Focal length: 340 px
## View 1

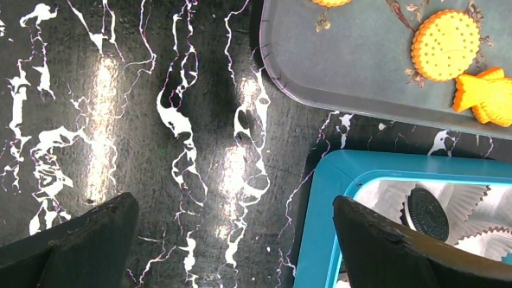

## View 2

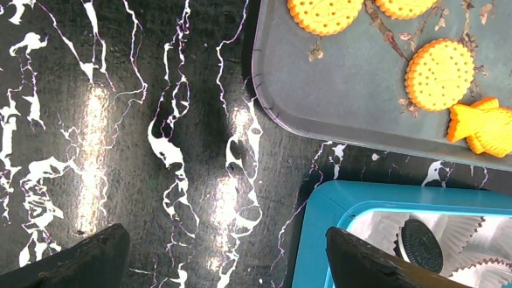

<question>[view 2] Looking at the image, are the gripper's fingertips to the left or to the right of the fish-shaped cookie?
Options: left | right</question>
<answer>left</answer>
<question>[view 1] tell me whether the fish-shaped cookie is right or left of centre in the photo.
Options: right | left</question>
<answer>right</answer>
